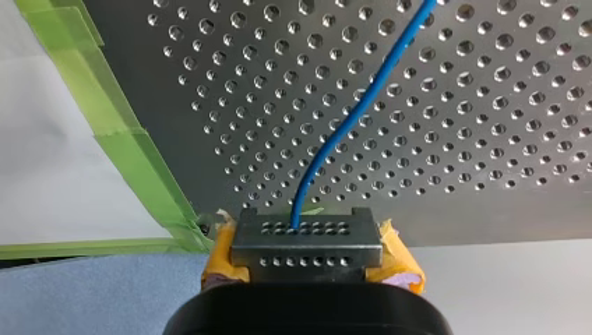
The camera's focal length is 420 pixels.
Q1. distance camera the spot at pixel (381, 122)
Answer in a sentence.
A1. The distance between the lens and the spot at pixel (381, 122) is 27.7 cm.

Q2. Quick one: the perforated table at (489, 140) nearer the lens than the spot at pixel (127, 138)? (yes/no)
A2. Yes

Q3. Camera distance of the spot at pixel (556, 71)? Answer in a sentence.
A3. The spot at pixel (556, 71) has a depth from the camera of 23.7 cm.

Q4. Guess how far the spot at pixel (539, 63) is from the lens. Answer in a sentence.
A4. Relative to the camera, the spot at pixel (539, 63) sits at a depth of 23.6 cm.

